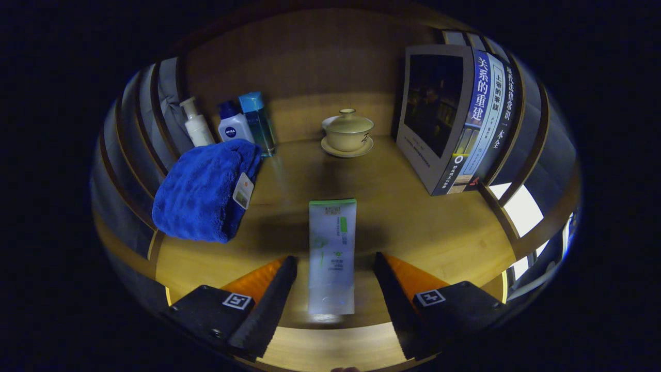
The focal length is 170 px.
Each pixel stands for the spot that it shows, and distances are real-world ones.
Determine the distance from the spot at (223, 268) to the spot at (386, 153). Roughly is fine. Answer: 39 centimeters.
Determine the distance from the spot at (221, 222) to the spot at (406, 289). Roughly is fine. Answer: 21 centimeters.
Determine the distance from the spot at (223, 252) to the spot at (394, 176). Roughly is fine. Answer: 33 centimeters.
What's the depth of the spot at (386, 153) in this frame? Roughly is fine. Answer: 35 centimeters.
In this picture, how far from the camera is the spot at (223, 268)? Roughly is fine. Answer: 18 centimeters.
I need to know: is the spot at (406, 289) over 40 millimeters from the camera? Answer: Yes.
